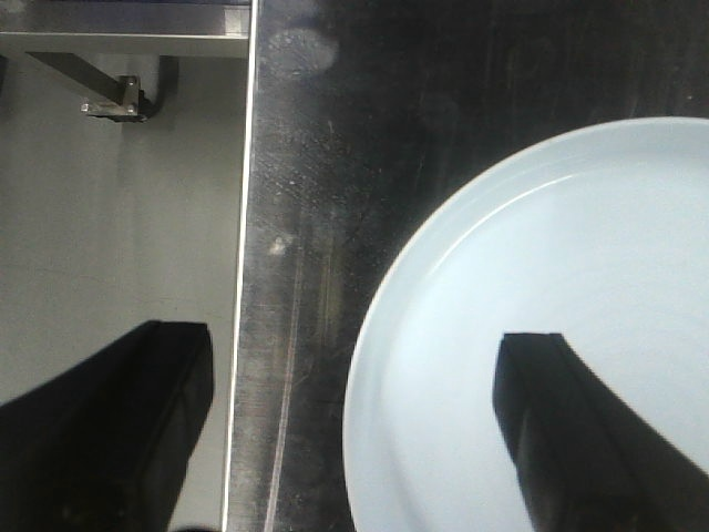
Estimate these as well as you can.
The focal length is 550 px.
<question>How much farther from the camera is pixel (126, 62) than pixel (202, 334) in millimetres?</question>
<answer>962mm.</answer>
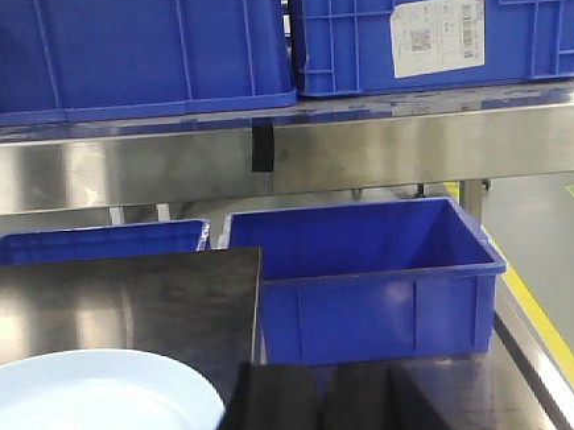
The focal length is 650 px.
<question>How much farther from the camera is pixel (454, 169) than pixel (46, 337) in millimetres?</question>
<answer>93mm.</answer>
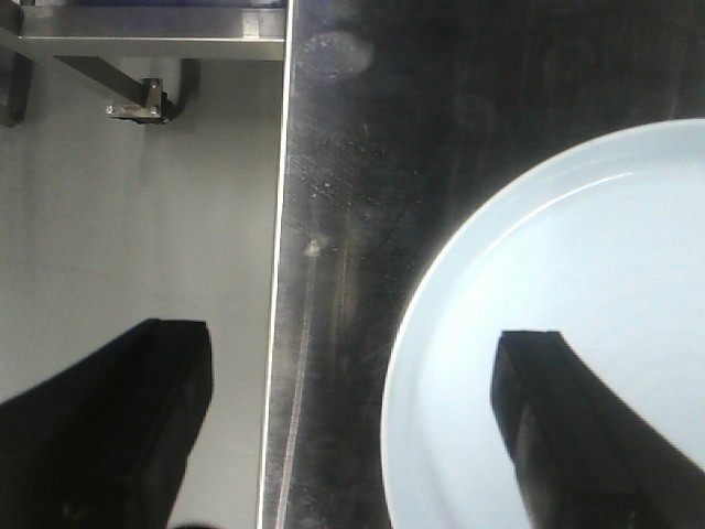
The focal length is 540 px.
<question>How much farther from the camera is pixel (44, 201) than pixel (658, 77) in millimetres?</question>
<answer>948mm.</answer>
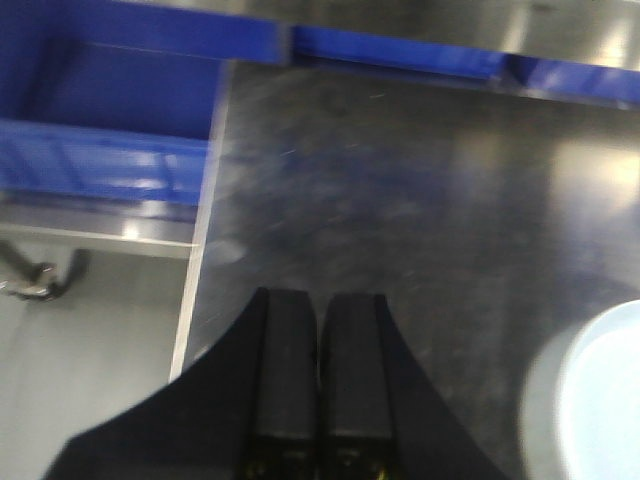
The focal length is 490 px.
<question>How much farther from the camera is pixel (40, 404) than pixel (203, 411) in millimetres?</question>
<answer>940mm.</answer>
